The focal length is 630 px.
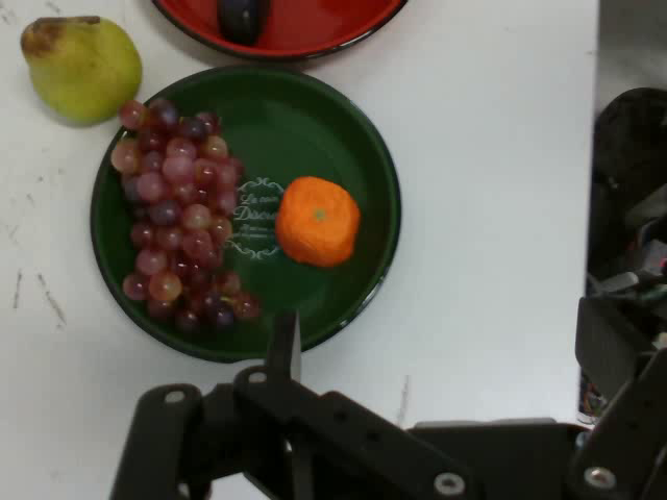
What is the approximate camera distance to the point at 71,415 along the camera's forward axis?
425 mm

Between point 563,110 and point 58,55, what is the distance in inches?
14.24

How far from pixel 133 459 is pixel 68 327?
362mm

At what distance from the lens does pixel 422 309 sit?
44.2 cm

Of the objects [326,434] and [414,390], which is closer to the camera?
[326,434]

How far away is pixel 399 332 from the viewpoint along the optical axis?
1.436 feet

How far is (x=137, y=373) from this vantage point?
430mm

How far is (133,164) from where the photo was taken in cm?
41.7

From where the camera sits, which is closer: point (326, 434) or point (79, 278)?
point (326, 434)

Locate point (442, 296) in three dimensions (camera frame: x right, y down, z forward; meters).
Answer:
(0.076, 0.033, 0.444)

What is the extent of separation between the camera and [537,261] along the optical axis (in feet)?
1.48

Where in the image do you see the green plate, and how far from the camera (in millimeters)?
(349, 129), 453 millimeters

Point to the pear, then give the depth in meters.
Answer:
(80,66), 0.430 meters

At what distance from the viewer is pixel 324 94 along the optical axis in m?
0.45

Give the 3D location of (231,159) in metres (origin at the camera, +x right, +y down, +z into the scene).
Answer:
(-0.070, -0.062, 0.434)

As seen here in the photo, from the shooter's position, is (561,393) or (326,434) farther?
(561,393)

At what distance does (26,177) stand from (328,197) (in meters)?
0.23

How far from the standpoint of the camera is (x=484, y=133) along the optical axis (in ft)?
1.56

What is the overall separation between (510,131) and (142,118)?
0.873 feet
